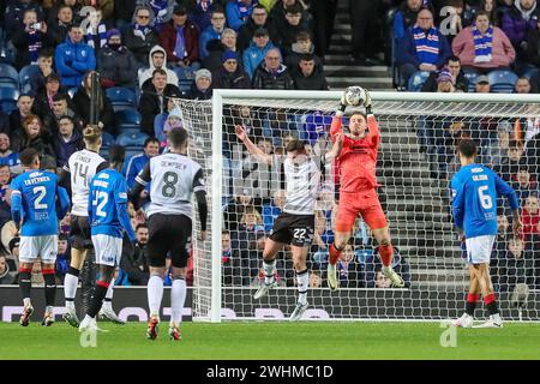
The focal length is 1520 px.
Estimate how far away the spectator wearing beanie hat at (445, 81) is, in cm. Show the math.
Edge pixels: (445, 68), (445, 92)
True span: about 34.5 cm
Span in the image = 92 - 68 = 24 px
Distance = focal length * true span / span in the image = 1520 * 34.5 / 24 = 2185.0 cm
